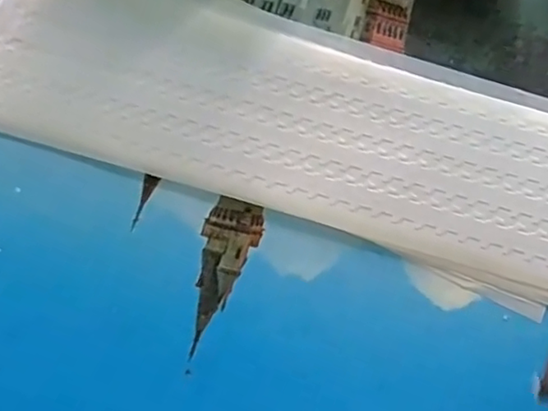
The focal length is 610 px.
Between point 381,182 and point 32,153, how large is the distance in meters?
0.146

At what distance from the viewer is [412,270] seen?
0.237 meters

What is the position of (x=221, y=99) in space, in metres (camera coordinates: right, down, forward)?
(-0.021, -0.046, 0.274)

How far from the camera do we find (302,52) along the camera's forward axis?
0.282 m

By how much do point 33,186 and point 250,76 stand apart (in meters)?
0.100

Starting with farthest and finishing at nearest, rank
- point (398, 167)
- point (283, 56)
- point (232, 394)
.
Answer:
point (283, 56), point (398, 167), point (232, 394)

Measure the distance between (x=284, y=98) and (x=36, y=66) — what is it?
4.25 inches

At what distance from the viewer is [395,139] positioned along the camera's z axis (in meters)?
0.258

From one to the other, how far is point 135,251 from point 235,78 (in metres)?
0.086

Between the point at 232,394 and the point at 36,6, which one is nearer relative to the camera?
the point at 232,394

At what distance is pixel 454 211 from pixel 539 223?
0.035m

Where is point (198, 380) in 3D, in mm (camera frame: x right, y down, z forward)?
(-26, 63, 231)

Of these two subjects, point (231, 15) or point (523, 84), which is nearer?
point (523, 84)

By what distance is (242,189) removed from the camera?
25.8 centimetres

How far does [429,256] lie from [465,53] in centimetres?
10.4

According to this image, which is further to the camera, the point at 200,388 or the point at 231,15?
the point at 231,15

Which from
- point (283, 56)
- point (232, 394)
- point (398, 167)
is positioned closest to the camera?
point (232, 394)

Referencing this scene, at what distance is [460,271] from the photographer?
0.233 metres

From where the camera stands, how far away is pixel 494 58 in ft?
0.898

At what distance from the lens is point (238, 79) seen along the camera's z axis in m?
0.278

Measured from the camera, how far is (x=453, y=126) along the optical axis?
258 mm

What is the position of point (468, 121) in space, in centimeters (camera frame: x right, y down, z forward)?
(8.6, -3.7, 25.8)

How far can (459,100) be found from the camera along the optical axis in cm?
26.2
